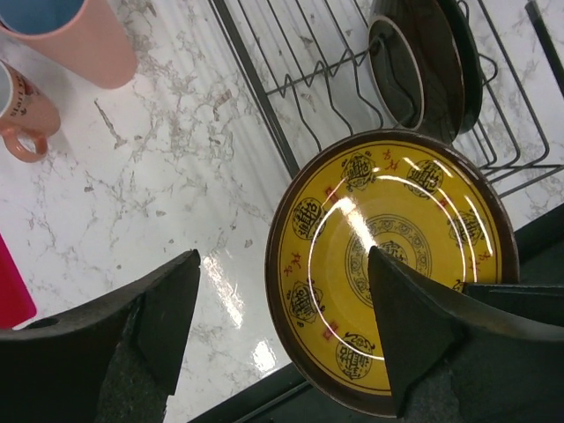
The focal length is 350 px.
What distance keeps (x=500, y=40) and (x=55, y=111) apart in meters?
0.521

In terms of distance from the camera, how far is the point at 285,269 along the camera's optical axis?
172 mm

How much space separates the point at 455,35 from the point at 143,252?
0.359 meters

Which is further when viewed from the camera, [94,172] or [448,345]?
[94,172]

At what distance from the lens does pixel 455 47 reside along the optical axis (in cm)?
25.0

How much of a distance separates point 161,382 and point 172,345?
0.012 meters

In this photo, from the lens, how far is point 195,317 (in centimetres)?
38.1

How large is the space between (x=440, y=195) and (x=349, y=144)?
67 mm

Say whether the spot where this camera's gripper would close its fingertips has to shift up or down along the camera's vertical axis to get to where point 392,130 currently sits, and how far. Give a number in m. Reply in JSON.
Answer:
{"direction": "up", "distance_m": 0.064}

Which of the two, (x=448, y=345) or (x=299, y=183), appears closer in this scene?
(x=448, y=345)

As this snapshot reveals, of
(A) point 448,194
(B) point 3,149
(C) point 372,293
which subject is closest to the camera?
(C) point 372,293

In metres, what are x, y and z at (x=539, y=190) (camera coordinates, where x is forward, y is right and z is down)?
(0.405, 0.300, -0.026)

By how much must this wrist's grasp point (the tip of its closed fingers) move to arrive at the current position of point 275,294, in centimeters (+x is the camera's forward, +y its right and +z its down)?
(1.6, -0.4, 2.1)

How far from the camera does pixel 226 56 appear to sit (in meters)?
0.398

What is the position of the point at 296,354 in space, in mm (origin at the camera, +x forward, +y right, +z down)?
(166, 5, 68)

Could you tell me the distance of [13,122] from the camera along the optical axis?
1.025ft

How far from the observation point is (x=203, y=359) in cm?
38.0

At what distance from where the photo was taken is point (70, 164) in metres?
0.384

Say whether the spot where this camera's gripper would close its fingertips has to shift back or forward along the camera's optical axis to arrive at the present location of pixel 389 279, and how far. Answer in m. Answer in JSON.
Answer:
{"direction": "back", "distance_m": 0.032}

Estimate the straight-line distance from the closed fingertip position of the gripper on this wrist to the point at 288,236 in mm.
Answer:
24

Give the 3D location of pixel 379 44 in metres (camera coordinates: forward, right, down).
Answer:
(0.322, 0.087, -0.159)

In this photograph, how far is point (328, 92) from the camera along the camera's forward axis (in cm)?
40.0

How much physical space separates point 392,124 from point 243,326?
0.287 metres

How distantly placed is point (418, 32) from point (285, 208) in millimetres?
194

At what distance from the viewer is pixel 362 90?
0.401 metres

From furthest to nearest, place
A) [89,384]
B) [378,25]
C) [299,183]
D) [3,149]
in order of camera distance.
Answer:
[3,149] → [378,25] → [299,183] → [89,384]

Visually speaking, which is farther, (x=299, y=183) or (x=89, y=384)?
(x=299, y=183)
